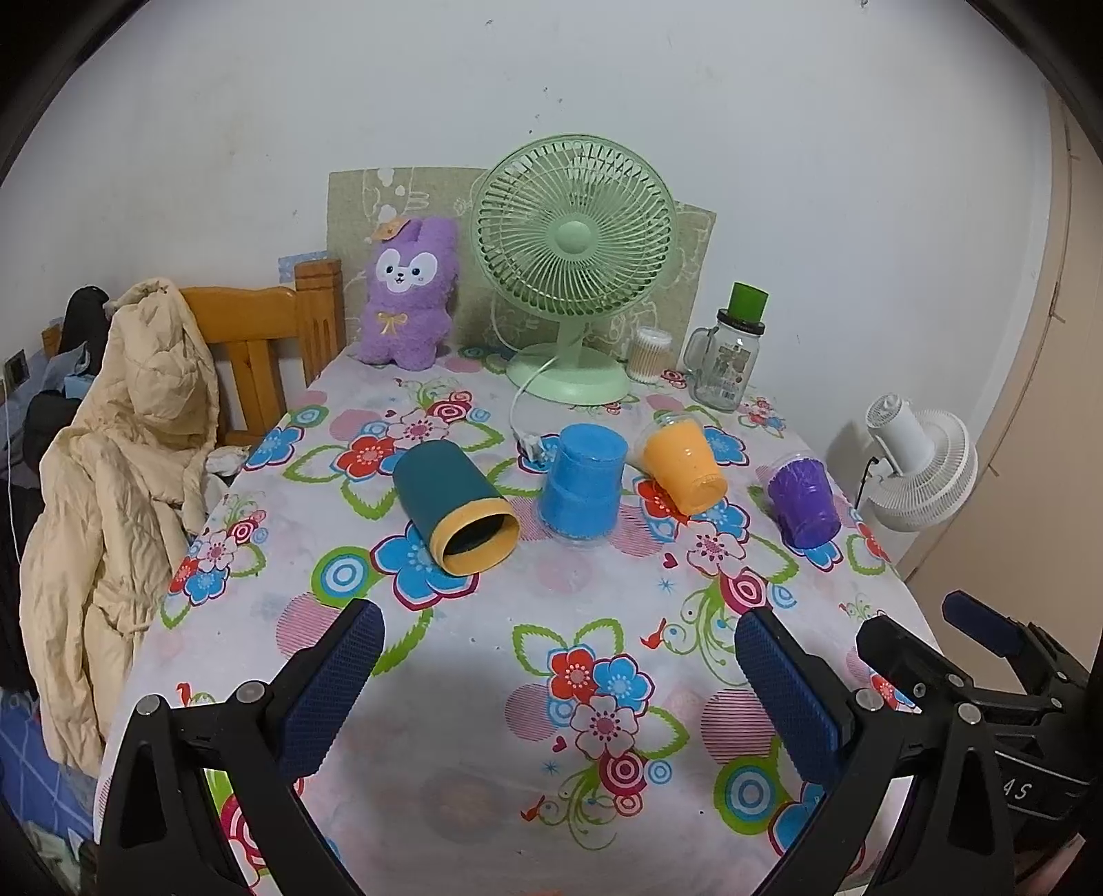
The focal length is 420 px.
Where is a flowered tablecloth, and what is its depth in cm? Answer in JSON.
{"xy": [483, 690], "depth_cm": 23.5}
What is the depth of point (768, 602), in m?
0.317
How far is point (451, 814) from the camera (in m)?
0.169
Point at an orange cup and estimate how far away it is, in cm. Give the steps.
Location: (684, 466)
Opposite edges: (658, 429), (713, 505)
Span in the image = sqrt((713 - 658)^2 + (505 - 429)^2) = 94 px
Actual span ≈ 9.0 cm
Depth = focal length * actual span / span in the image = 420 * 9.0 / 94 = 40.2 cm
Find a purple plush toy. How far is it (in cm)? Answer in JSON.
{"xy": [407, 304], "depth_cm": 50.8}
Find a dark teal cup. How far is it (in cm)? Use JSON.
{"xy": [452, 504], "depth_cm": 28.1}
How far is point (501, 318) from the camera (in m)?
0.634
